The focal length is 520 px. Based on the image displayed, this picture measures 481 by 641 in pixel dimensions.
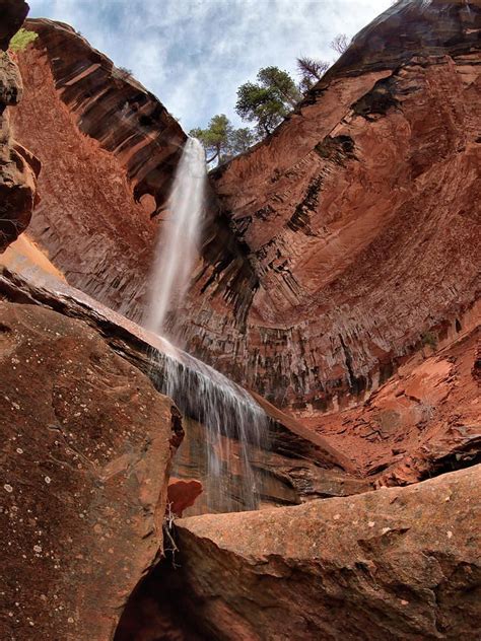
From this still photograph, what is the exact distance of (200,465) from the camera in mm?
8961

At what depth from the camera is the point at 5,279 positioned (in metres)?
7.22

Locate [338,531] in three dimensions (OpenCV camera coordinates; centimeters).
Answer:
(64, 139, 339)

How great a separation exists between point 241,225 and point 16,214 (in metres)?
11.8

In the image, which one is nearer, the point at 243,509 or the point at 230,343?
the point at 243,509

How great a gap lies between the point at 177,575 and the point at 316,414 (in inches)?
505

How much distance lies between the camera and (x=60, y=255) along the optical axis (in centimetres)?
1653

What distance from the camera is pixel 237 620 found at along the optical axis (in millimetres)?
3830

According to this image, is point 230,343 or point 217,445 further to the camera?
point 230,343

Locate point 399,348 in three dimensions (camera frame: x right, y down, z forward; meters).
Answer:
(5.03, 0.88, 16.34)

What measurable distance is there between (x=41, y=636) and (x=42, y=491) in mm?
840

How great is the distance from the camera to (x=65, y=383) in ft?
13.2

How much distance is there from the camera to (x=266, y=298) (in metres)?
18.7

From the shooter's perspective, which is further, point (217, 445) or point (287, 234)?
point (287, 234)

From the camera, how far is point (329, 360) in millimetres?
17344

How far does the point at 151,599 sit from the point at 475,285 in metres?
13.9

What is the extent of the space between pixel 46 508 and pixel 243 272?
51.1ft

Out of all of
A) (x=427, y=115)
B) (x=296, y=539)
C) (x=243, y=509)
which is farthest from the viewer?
(x=427, y=115)

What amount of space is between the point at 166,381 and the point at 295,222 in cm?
1031

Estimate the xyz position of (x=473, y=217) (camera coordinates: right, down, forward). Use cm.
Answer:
(708, -313, 1568)

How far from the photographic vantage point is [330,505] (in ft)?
11.8

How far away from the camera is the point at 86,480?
3.70m

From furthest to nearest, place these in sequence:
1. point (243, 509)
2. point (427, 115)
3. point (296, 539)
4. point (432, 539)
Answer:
point (427, 115) > point (243, 509) > point (296, 539) > point (432, 539)
